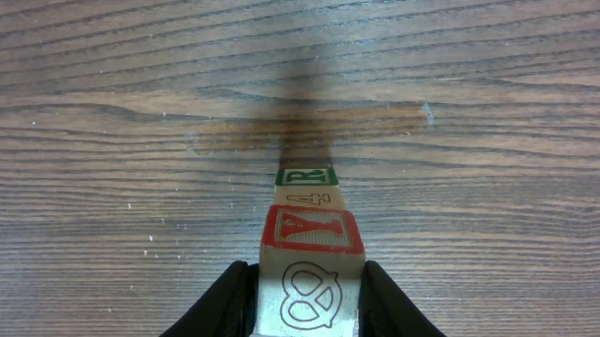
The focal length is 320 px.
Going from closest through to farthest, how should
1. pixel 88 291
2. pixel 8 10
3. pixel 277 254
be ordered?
pixel 277 254 < pixel 8 10 < pixel 88 291

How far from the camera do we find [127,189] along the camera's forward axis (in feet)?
0.588

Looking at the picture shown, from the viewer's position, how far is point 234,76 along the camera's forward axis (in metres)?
0.161

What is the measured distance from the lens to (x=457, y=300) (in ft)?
0.656

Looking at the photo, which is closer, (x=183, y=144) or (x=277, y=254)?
(x=277, y=254)

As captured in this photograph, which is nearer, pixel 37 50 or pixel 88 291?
pixel 37 50

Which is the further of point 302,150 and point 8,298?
point 8,298

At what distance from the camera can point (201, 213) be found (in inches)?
7.21

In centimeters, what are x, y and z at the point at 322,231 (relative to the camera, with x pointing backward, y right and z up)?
(-10.3, 0.7, -2.0)

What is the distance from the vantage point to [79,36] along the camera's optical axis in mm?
156

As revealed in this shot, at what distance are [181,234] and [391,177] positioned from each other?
126mm

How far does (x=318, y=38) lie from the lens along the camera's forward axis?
0.513 ft

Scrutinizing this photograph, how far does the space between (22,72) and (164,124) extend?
76 millimetres

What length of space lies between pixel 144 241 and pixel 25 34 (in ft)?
0.402

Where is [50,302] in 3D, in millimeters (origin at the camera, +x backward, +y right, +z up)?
(-201, -159, -85)

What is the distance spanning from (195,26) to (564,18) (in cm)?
17.9

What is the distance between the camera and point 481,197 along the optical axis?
180mm

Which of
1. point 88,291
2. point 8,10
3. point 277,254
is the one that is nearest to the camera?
point 277,254

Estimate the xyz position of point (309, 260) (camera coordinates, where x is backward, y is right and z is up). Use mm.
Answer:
(-92, 3, -27)

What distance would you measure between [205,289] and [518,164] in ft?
0.645

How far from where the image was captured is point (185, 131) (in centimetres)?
17.0

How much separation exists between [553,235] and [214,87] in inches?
8.27

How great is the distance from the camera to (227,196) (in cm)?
18.0
